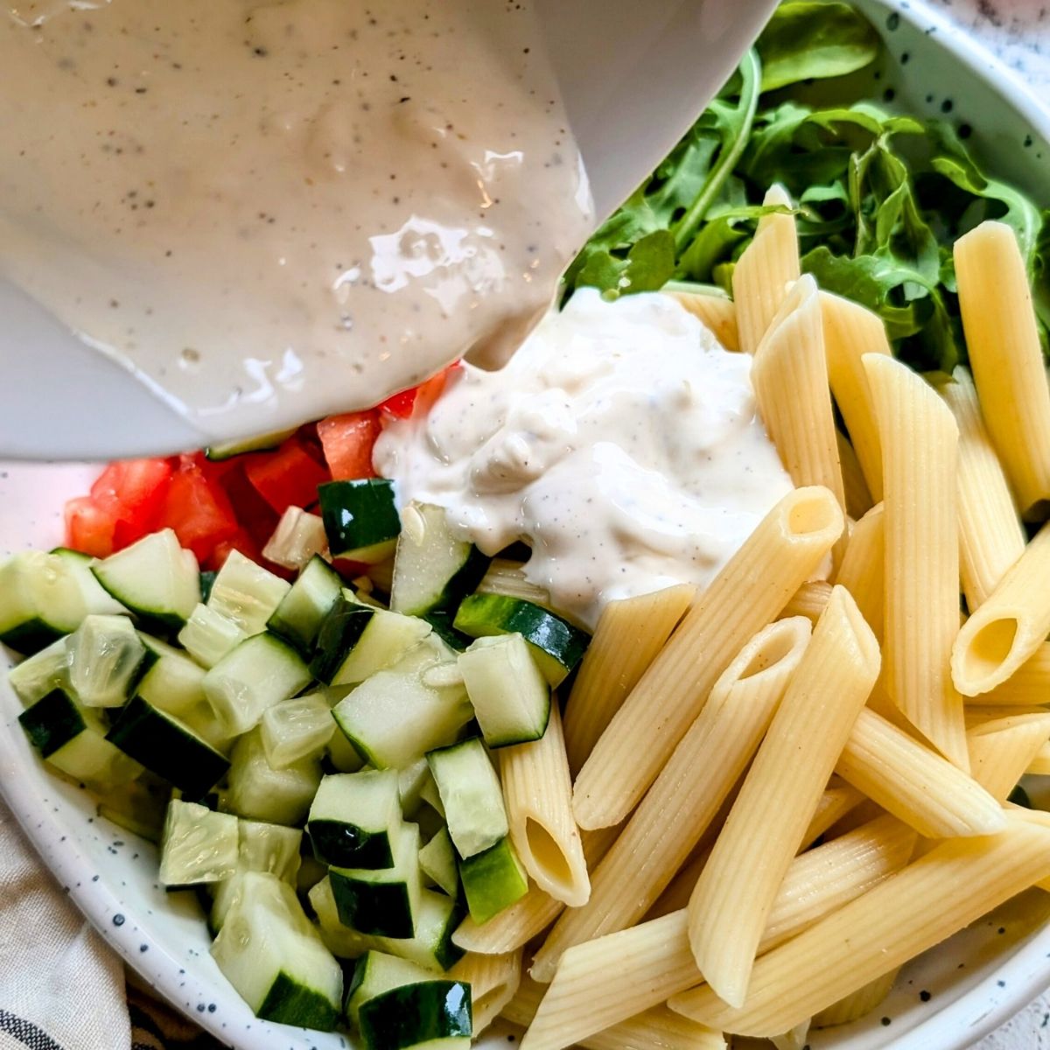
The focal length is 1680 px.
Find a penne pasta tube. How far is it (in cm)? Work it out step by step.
Location: (920, 552)
Endpoints: (904, 367), (951, 760)
Span in the image = sqrt((951 - 904)^2 + (760 - 367)^2) = 396 px
Real span: about 4.9 cm
Depth = focal length * real span / span in the image = 1680 * 4.9 / 396 = 20.8 cm
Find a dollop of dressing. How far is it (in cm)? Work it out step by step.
Location: (598, 452)
Endpoints: (374, 458), (773, 450)
Span in the image = sqrt((773 - 374)^2 + (458 - 450)^2) = 399 px
Real span: about 5.4 cm
Depth = focal length * real span / span in the image = 1680 * 5.4 / 399 = 22.7 cm
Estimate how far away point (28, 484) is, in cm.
23.6
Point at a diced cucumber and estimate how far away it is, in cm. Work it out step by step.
Location: (278, 957)
Endpoints: (241, 876), (320, 1029)
Span in the image = sqrt((320 - 241)^2 + (1029 - 876)^2) = 172 px
Real span: about 2.1 cm
Depth = focal length * real span / span in the image = 1680 * 2.1 / 172 = 20.5 cm
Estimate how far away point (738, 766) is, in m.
0.204
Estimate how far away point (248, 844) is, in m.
0.214
